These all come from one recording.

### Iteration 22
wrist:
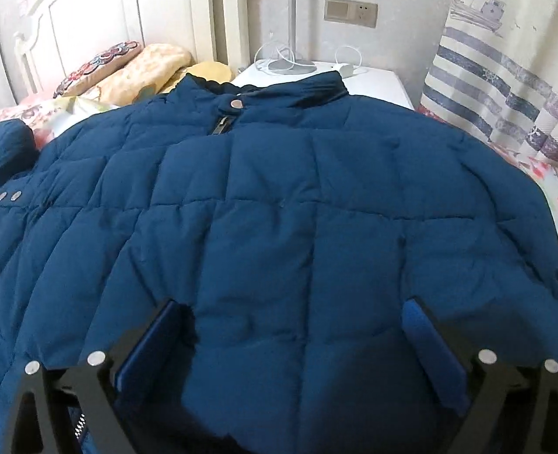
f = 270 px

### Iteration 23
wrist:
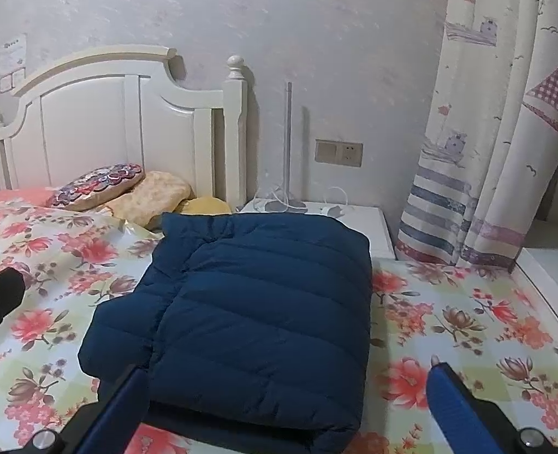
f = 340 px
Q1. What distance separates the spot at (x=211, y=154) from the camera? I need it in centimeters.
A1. approximately 127.4 cm

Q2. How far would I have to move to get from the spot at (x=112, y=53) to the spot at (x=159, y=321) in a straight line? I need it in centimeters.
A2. approximately 135.1 cm

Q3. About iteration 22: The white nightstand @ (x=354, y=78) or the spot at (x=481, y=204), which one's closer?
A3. the spot at (x=481, y=204)

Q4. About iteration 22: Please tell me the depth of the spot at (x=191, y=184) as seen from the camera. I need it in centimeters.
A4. approximately 15.6 cm

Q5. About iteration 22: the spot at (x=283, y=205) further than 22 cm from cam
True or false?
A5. false

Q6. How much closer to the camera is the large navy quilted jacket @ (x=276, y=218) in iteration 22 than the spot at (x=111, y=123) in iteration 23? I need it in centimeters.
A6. 116.4 cm

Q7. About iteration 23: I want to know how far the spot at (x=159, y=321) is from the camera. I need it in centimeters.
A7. approximately 26.4 cm

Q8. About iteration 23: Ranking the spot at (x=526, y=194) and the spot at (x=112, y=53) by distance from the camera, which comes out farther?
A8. the spot at (x=112, y=53)

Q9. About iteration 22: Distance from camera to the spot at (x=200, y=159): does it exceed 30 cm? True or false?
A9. false

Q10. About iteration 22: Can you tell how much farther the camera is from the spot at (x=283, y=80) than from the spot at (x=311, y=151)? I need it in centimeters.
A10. approximately 52.5 cm

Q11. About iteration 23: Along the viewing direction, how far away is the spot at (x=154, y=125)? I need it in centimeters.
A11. approximately 127.0 cm

